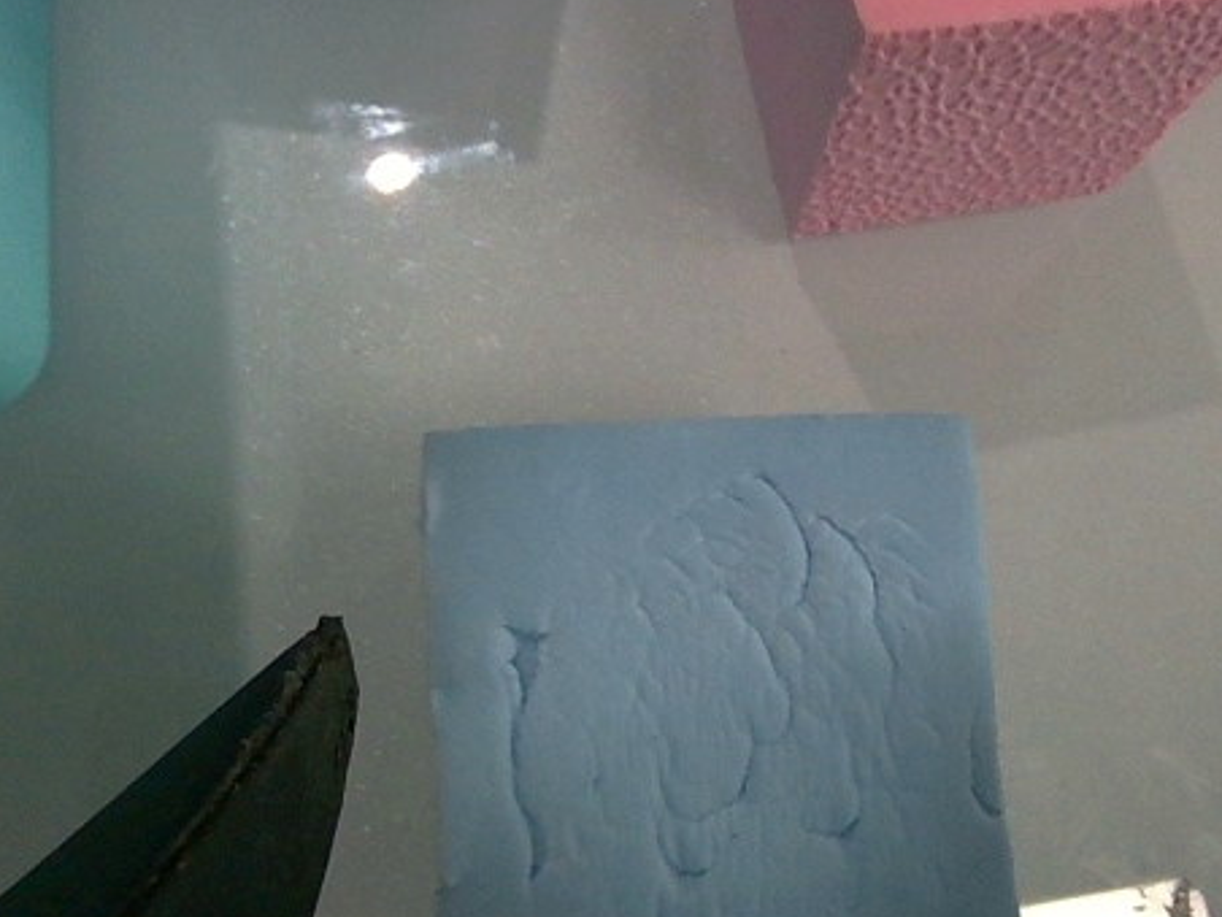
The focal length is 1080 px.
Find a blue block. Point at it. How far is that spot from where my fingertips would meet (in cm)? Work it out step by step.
Where the fingertips would meet: pixel (761, 610), depth ≈ 10.2 cm
Blue block: pixel (712, 645), depth ≈ 10.8 cm
Ahead = object depth - fingertip depth = 10.8 - 10.2 = 0.6 cm
Right of the fingertips ≈ -0.4 cm
Down from the fingertips ≈ 0.5 cm
Distance = √(ahead² + right² + down²) = √(0.6² + (-0.4)² + 0.5²) = 0.9 cm
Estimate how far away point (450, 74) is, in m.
0.199
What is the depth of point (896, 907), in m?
0.101
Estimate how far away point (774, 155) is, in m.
0.191
